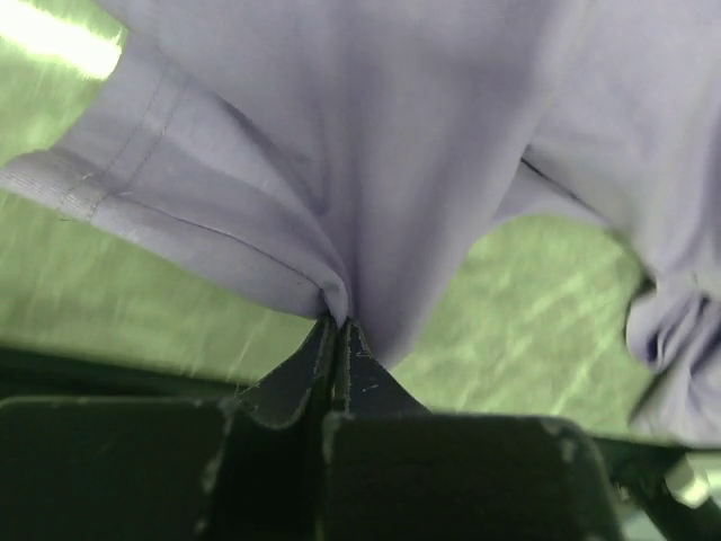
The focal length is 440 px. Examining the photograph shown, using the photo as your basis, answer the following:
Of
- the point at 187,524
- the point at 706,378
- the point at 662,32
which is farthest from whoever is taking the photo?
the point at 706,378

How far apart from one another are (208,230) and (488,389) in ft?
0.690

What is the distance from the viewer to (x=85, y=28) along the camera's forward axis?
0.415 ft

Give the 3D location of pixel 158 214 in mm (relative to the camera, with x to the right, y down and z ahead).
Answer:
(-70, -21, 154)

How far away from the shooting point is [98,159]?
0.145 metres

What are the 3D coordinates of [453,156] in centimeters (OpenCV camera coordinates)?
(3.6, -4.5, 16.8)

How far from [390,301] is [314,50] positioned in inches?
3.69

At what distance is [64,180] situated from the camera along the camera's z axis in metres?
0.141

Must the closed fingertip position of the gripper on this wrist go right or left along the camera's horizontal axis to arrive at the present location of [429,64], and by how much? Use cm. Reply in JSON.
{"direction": "right", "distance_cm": 3.1}

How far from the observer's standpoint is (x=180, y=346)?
0.202 m

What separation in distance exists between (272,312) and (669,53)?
7.98 inches

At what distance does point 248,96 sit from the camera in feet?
0.485

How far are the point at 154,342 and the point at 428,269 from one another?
4.92 inches

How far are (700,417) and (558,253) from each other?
231mm

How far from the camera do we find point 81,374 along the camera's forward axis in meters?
0.194

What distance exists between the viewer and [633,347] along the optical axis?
11.98 inches

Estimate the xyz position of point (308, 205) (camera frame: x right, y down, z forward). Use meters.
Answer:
(-0.020, -0.026, 0.170)

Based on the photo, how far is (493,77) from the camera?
6.32 inches

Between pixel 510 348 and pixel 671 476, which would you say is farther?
pixel 671 476

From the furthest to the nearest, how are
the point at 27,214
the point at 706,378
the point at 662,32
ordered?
the point at 706,378 > the point at 662,32 > the point at 27,214

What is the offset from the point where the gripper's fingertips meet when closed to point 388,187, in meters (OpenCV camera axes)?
(0.017, -0.050, 0.019)

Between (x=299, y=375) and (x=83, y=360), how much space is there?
14.7cm

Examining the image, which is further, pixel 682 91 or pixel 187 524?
pixel 682 91

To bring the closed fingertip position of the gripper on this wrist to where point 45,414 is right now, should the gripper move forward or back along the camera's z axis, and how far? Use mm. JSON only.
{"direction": "back", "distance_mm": 116}

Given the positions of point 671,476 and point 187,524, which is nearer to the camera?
point 187,524

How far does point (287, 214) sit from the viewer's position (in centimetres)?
16.6

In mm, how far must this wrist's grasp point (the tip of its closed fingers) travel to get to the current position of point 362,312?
25
